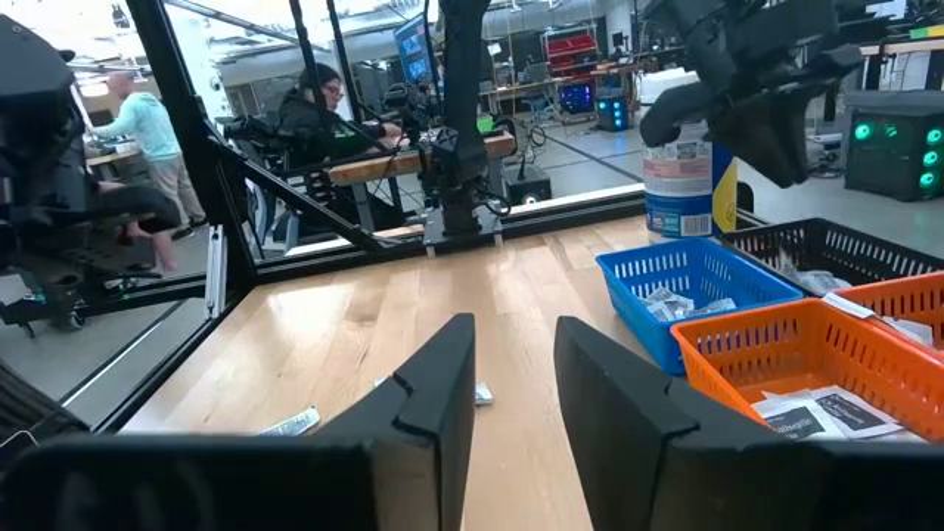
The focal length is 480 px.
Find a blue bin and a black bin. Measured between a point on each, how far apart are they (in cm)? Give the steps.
Blue bin: at (689, 266), depth ≈ 50.4 cm
Black bin: at (823, 245), depth ≈ 49.5 cm
Difference across the image ≈ 13.9 cm
Depth difference = 50.4 - 49.5 = 0.9 cm
Distance = sqrt(difference across the image^2 + depth difference^2) = sqrt(13.9^2 + 0.9^2) = 13.9 cm
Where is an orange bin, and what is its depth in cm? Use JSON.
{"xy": [788, 347], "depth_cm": 36.3}
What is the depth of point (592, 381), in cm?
8.1
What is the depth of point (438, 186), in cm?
72.3
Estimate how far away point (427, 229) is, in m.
0.778
